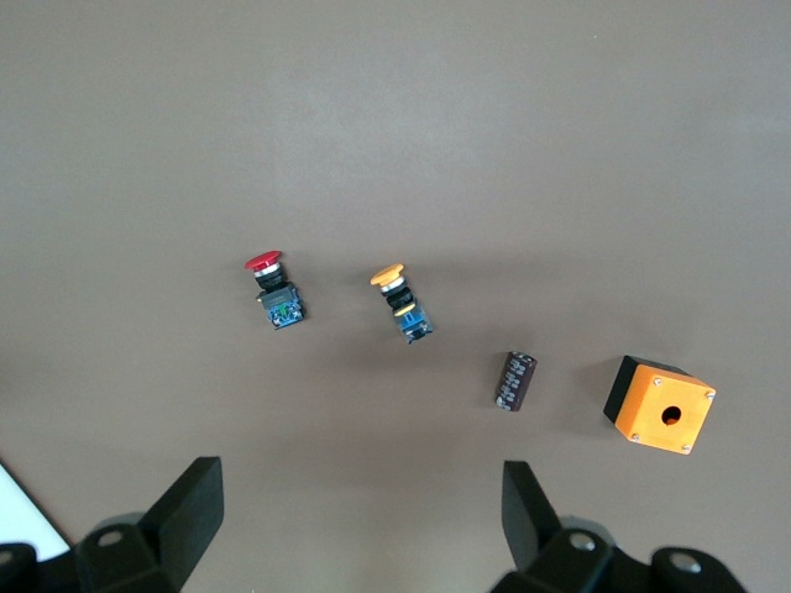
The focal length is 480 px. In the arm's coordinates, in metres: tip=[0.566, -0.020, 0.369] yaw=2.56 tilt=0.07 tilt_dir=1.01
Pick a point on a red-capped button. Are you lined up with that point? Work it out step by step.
Red-capped button: pixel (265, 260)
Where the gripper would land: (384, 294)
Error right in the image ≈ -0.121 m
Error up in the image ≈ 0.038 m
Image right, in the arm's axes = (cos(yaw), sin(yaw)) = (cos(2.56), sin(2.56)) = (-0.836, 0.549)
Image up, in the arm's axes = (-sin(yaw), cos(yaw)) = (-0.549, -0.836)
Move = error right · image right + error up · image up = -0.121 · (-0.836, 0.549) + 0.038 · (-0.549, -0.836) = (0.080, -0.098) m
Target = tip + move = (0.566, -0.020) + (0.080, -0.098) = (0.646, -0.118) m
Length of the move = √(0.080² + (-0.098)²) = 0.127 m
Lined up (within 0.02 m)? 0.127 ≥ 0.02, so no
